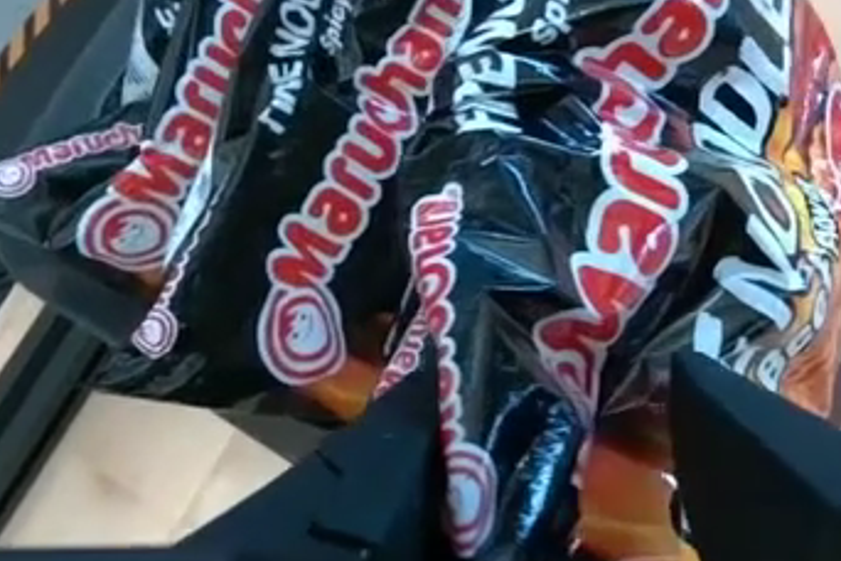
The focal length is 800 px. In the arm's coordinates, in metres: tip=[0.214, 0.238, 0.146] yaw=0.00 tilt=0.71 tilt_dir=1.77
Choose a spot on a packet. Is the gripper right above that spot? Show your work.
Packet: at (635, 168)
Going straight down, the gripper lands at: (565, 390)
Error right in the picture ≈ 0.011 m
Error up in the picture ≈ 0.024 m
Picture right, in the arm's axes = (cos(yaw), sin(yaw)) = (cos(0.00), sin(0.00)) = (1.000, 0.000)
Picture up, in the arm's axes = (-sin(yaw), cos(yaw)) = (0.000, 1.000)
Move = error right * picture right + error up * picture up = 0.011 * (1.000, 0.000) + 0.024 * (0.000, 1.000) = (0.011, 0.024) m
Target = tip + move = (0.214, 0.238) + (0.011, 0.024) = (0.225, 0.262) m
Length of the move = sqrt(0.011^2 + 0.024^2) = 0.026 m
Lined up (within 0.02 m)? 0.026 >= 0.02, so no
